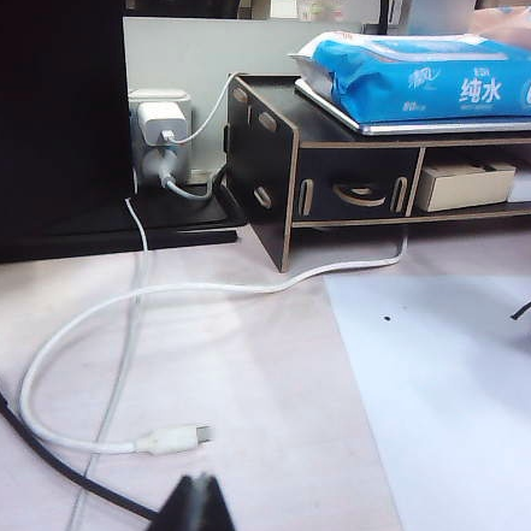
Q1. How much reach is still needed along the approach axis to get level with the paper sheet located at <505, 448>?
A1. 0.156 m

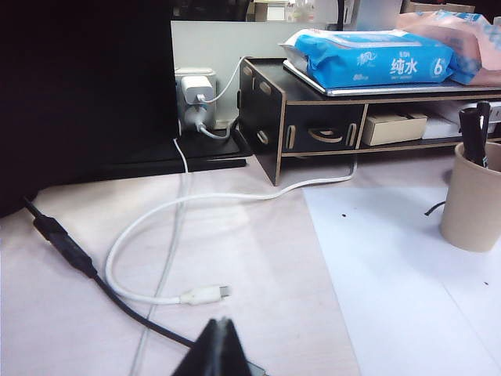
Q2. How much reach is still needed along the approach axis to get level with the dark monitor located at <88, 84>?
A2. 0.274 m

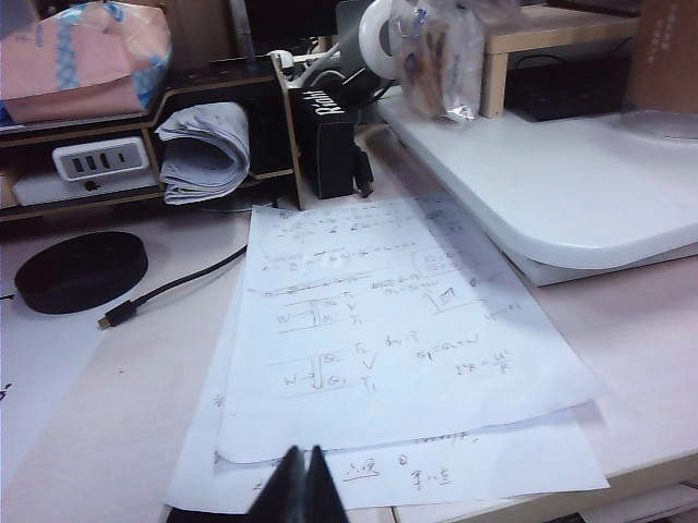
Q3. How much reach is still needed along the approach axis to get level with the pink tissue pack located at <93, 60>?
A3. 0.368 m

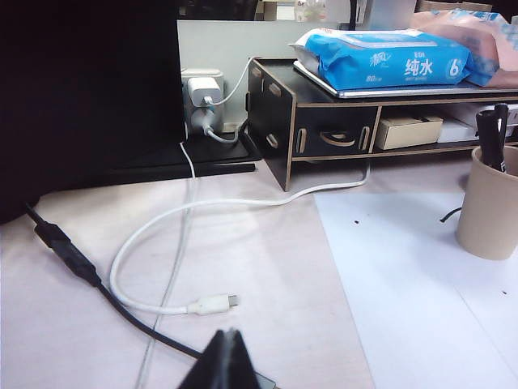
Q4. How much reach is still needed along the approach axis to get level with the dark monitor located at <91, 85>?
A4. 0.273 m

